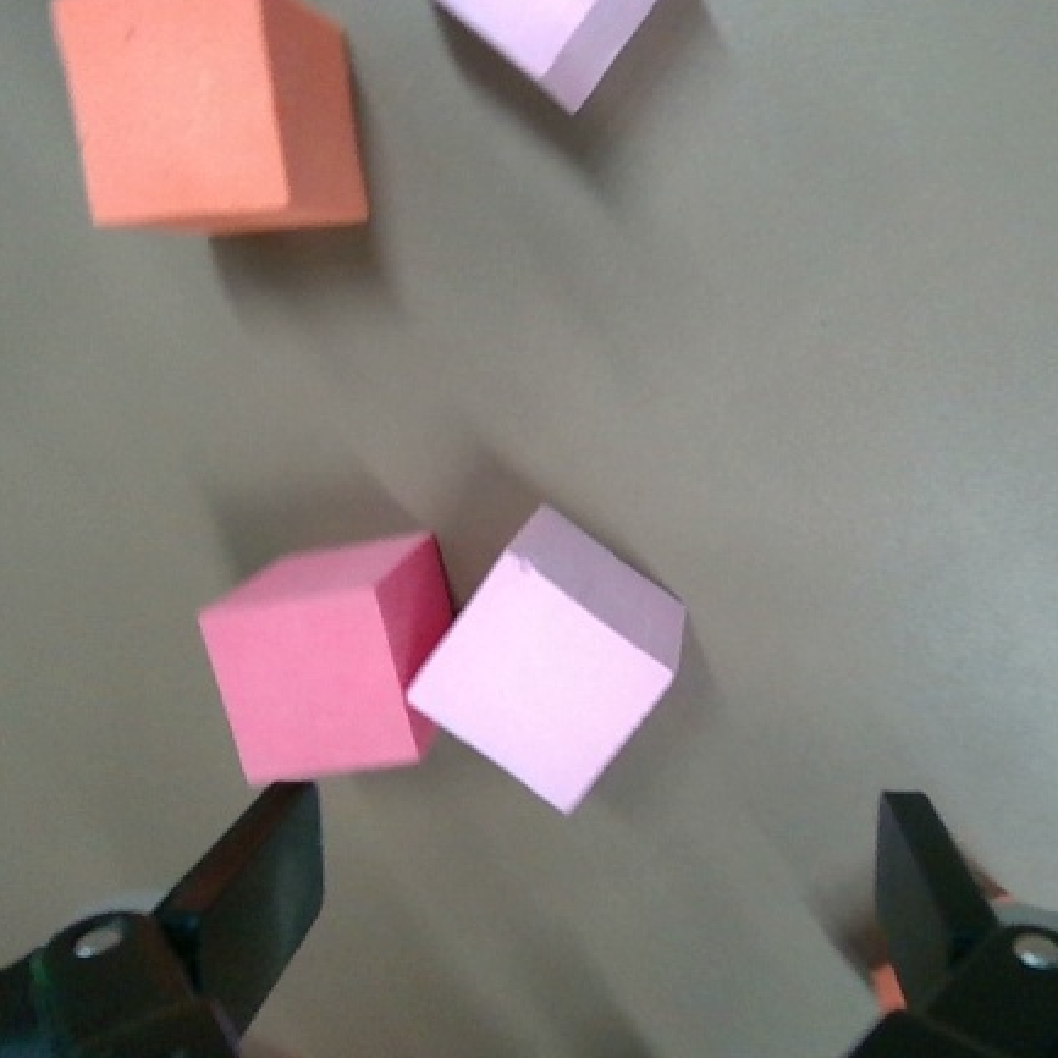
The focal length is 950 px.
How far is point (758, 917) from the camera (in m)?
0.365
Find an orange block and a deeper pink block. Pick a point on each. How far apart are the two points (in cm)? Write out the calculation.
Orange block: pixel (208, 101), depth ≈ 26.0 cm
Deeper pink block: pixel (323, 656), depth ≈ 29.2 cm
Offset in the image plane ≈ 16.0 cm
Depth offset = 29.2 - 26.0 = 3.2 cm
Total distance = sqrt(offset in the image plane^2 + depth offset^2) = sqrt(16.0^2 + 3.2^2) = 16.3 cm
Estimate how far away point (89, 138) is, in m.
0.265
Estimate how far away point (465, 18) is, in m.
0.251
